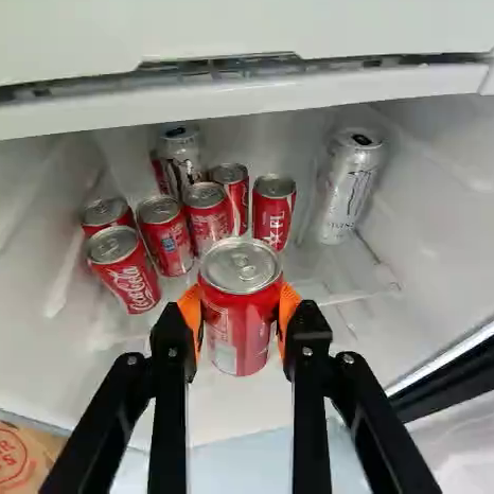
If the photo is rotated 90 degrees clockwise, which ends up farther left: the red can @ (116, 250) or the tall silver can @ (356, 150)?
the red can
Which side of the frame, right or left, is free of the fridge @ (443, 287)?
left
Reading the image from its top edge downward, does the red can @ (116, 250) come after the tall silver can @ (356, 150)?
yes
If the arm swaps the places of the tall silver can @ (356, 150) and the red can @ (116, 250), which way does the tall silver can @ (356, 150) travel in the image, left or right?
left
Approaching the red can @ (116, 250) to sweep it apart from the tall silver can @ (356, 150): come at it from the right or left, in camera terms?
right
